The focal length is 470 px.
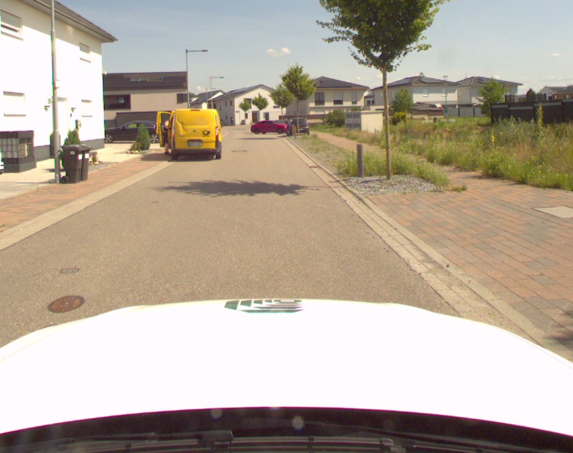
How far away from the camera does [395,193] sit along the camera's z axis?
9.57 m

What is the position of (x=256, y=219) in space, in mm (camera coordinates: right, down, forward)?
(-490, -125, 7464)

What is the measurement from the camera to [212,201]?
9.15 m

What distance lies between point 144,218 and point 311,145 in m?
19.0

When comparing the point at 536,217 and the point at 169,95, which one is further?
the point at 169,95

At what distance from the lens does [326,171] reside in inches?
556

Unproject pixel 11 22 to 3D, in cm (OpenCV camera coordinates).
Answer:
(-942, -674, 1454)

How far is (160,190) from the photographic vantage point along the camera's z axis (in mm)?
10529

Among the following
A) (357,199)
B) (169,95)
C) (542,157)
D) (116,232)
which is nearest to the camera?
(116,232)

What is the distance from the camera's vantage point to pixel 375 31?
9490mm

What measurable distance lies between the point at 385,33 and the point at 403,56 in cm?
73

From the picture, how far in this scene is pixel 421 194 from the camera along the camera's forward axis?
9.26 m

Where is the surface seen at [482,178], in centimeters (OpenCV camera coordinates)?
(431, -108, 1082)

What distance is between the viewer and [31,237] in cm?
639

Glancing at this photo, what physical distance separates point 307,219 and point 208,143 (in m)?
11.1

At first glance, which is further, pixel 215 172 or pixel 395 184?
pixel 215 172

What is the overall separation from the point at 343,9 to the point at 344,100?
6717 centimetres

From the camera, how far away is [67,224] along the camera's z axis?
7189mm

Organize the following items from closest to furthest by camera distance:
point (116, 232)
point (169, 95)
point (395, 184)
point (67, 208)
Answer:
point (116, 232), point (67, 208), point (395, 184), point (169, 95)

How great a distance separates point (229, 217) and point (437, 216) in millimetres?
3204

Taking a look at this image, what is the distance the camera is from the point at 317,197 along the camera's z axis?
9582 mm

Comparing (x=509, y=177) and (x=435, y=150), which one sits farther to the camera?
(x=435, y=150)

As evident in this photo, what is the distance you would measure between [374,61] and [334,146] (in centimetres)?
1371
